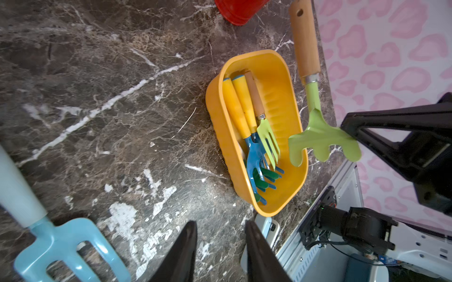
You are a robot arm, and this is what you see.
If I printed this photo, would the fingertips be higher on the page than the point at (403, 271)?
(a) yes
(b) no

(a) yes

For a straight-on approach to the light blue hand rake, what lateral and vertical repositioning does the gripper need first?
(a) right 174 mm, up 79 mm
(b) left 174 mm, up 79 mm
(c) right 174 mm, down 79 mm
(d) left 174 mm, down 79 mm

(d) left 174 mm, down 79 mm

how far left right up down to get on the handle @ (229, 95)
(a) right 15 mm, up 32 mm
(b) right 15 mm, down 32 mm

(a) right 15 mm, up 32 mm

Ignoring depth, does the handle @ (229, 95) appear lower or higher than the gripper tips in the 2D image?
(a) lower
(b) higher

(b) higher

